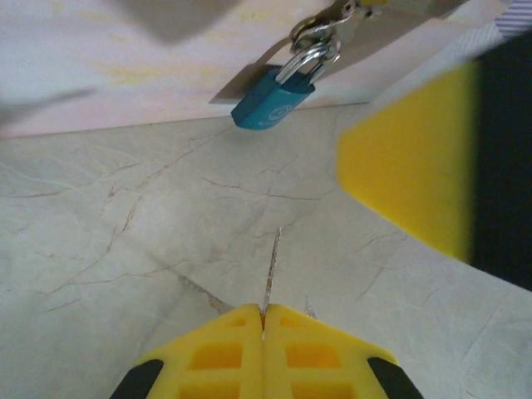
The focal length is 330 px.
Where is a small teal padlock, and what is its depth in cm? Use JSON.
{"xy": [285, 86], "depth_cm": 11.3}
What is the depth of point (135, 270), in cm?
10.4
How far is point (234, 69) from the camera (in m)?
0.11
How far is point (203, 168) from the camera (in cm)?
13.0
